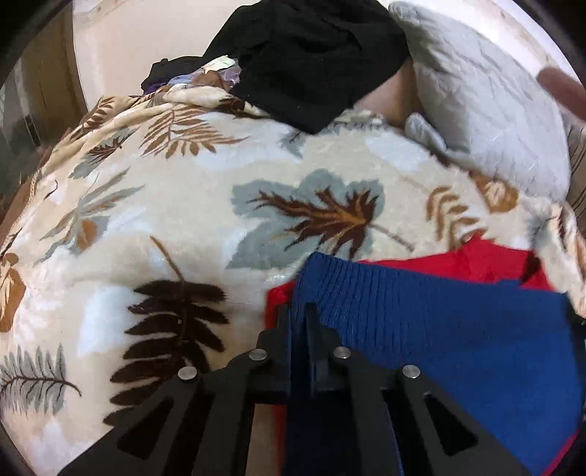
Q1. Give me the depth of the spot at pixel [453, 295].
[1] 1 cm [2] 13 cm [3] 6 cm [4] 3 cm
A1. 2

Q2. Is the camera more than 49 cm away from the spot at pixel [351, 121]?
[1] No [2] Yes
A2. 1

Q3. Depth estimate for the spot at pixel [423, 202], please.
[1] 20 cm [2] 10 cm [3] 79 cm [4] 40 cm
A3. 1

Q4. Nearer to camera: the spot at pixel [173, 106], or the spot at pixel [234, 160]?
[1] the spot at pixel [173, 106] [2] the spot at pixel [234, 160]
A4. 2

Q5. i need the depth for the spot at pixel [329, 86]
[1] 28 cm [2] 40 cm
A5. 1

Q6. Is the separation between the spot at pixel [433, 138] and the camera under 58 cm?
[1] No [2] Yes
A6. 2

